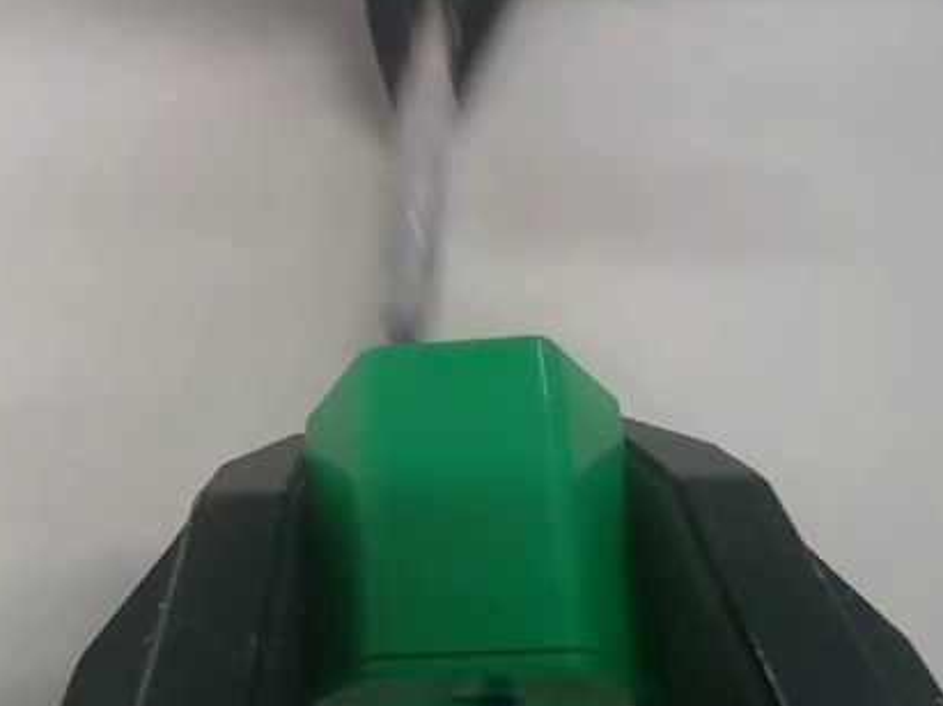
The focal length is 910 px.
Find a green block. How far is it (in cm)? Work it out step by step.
Position in the image: (462, 457)
Opposite edges: (459, 343), (477, 700)
Size in the image = √((477 - 459)² + (700 - 343)²) = 357 px
True size ≈ 3.0 cm
Distance from the camera = focal length × true size / size in the image = 910 × 3.0 / 357 = 7.6 cm
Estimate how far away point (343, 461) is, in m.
0.081
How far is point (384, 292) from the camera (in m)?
0.101
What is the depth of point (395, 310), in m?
0.099
